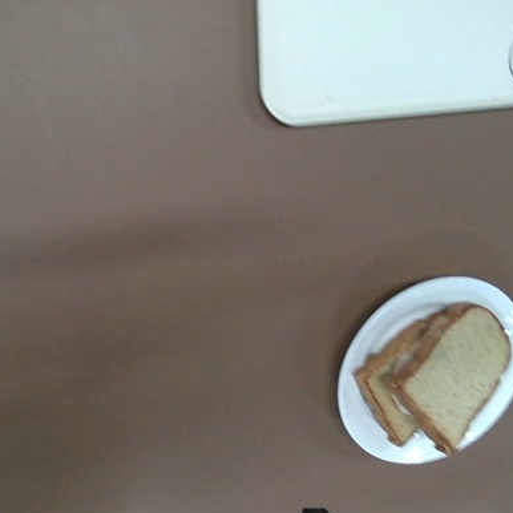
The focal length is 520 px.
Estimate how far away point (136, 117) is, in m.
0.441
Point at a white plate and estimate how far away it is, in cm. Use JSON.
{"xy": [432, 295], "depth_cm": 52.7}
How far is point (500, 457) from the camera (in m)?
0.650
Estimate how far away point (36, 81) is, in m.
0.419
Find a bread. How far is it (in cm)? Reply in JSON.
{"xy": [452, 372], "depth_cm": 52.0}
